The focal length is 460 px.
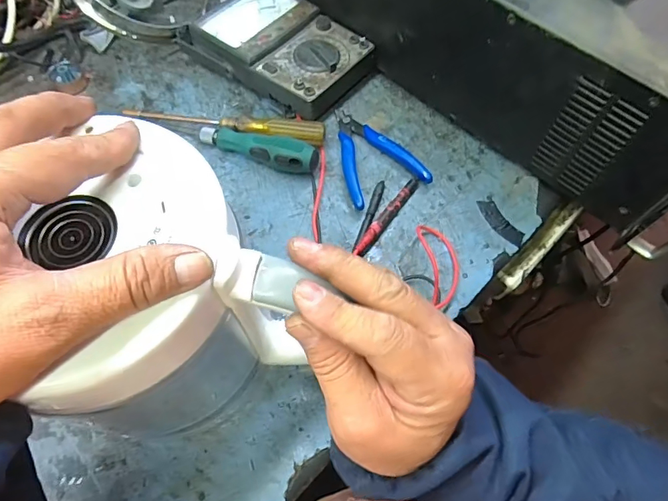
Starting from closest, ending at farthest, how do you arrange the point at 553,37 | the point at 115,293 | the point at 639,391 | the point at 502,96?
the point at 115,293 → the point at 553,37 → the point at 502,96 → the point at 639,391

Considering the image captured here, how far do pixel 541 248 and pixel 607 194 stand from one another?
0.08m

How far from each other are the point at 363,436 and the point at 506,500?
10.8 cm

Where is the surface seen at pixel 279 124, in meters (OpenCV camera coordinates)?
(-0.053, -0.123, 0.446)

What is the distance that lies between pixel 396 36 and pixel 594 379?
1190 mm

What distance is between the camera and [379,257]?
1.345 feet

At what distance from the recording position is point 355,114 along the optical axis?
0.48 meters

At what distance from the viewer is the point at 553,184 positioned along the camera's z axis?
1.411 feet

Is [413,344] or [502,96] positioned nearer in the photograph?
[413,344]

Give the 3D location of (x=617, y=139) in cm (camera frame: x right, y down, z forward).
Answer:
(22.4, -8.8, 35.4)

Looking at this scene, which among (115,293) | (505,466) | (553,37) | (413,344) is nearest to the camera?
(115,293)

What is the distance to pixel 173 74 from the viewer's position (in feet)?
1.68

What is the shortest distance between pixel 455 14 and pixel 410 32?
0.06 metres

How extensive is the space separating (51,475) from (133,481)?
59 mm

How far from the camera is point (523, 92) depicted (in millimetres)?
392

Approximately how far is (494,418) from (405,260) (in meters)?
0.17

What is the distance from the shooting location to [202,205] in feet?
0.74

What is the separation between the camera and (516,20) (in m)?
0.35

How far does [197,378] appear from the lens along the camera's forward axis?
0.35m

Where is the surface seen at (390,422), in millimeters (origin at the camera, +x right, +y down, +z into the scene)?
(27, 83, 220)

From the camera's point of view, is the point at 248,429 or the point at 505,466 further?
the point at 248,429

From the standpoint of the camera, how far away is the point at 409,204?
435 millimetres

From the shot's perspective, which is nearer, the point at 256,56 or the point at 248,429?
the point at 248,429
